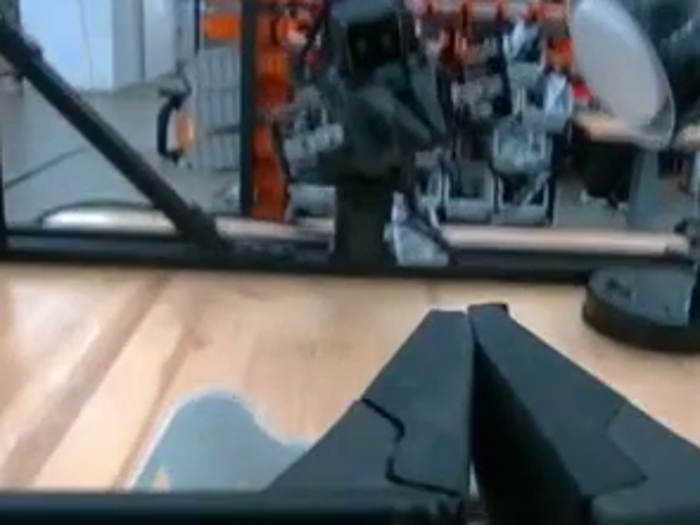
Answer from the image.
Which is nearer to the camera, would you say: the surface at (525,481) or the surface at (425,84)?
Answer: the surface at (525,481)
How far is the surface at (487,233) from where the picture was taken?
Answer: about 83.9cm
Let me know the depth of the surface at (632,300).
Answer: about 63.6cm
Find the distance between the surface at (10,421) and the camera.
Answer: about 48.4cm
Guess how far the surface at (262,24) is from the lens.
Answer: about 253.3cm
